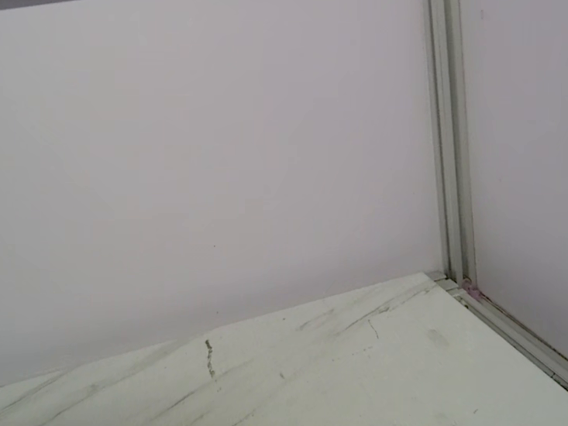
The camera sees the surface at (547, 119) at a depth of 0.48 m.
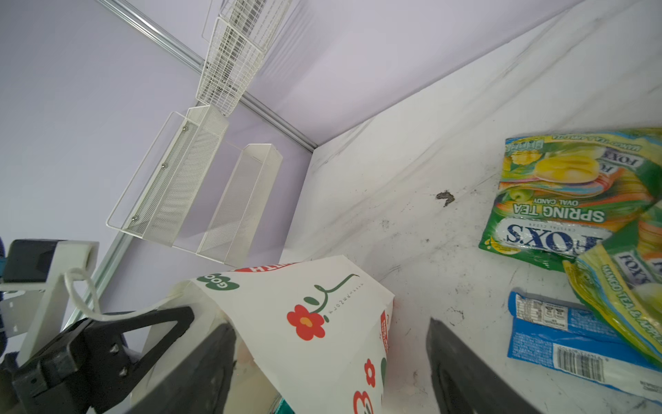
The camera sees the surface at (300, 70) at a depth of 0.64 m.
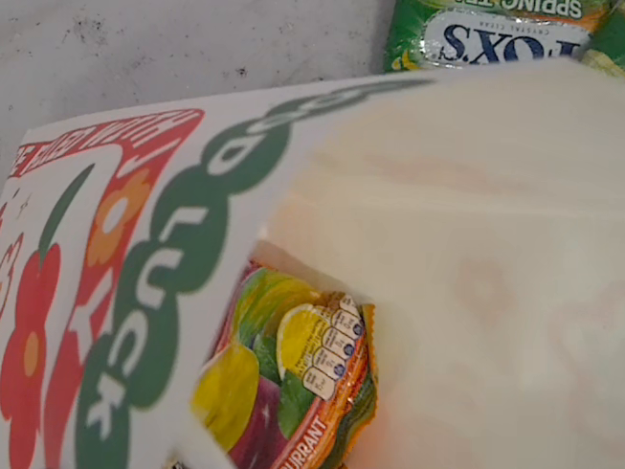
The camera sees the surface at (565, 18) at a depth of 0.44 m.
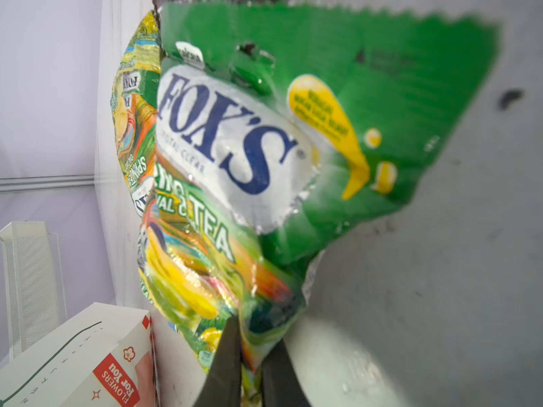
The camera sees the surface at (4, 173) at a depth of 0.58 m.
